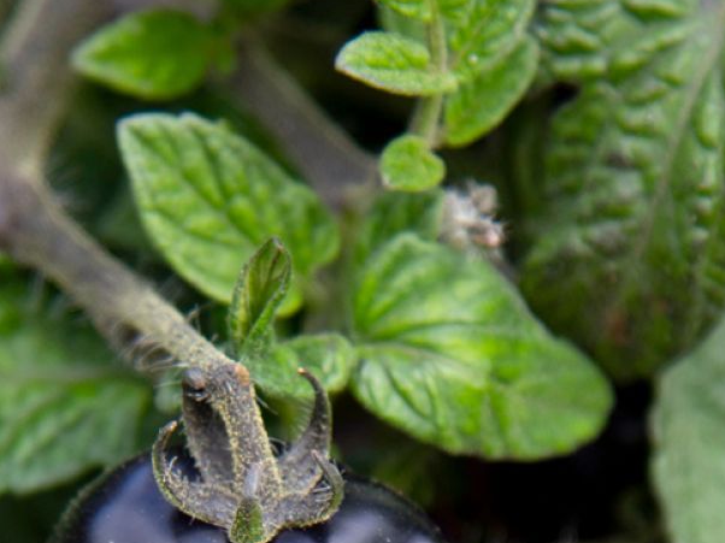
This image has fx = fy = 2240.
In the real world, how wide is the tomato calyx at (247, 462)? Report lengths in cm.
1.6 centimetres
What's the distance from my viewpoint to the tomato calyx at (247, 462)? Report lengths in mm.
195 millimetres
